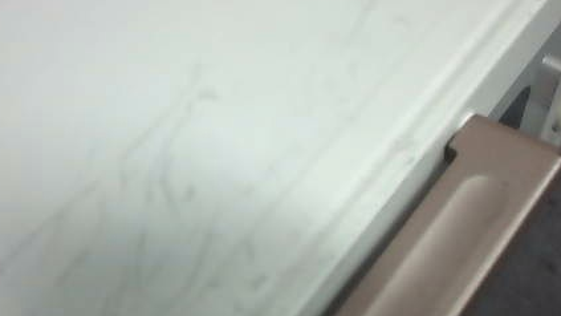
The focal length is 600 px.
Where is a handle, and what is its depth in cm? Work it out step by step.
Location: (451, 247)
Edges: (399, 230), (479, 285)
Size in pixels = sqrt((479 - 399)^2 + (285 - 230)^2) = 97 px
Physical size: about 2.2 cm
Distance from the camera = focal length * physical size / size in pixels = 600 * 2.2 / 97 = 13.6 cm
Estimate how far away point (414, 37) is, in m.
0.154
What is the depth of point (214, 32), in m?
0.165
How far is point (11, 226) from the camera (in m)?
0.143
